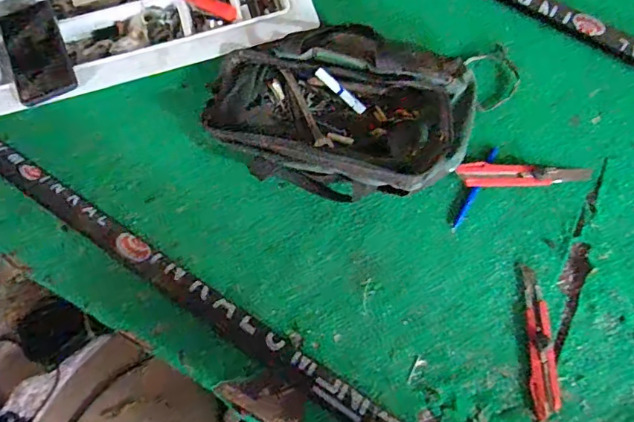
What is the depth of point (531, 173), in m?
0.68
